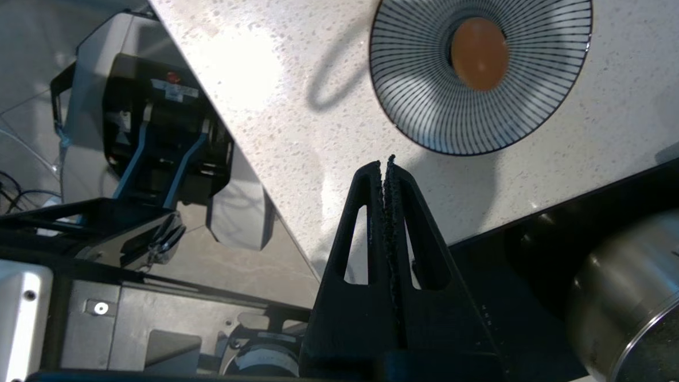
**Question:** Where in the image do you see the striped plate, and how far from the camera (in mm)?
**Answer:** (431, 101), 335 mm

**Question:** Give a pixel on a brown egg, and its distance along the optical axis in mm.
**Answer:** (479, 53), 295 mm

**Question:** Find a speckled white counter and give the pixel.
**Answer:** (276, 84)

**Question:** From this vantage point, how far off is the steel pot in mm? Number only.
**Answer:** 329

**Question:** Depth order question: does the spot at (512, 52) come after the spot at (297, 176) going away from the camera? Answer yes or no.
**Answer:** no

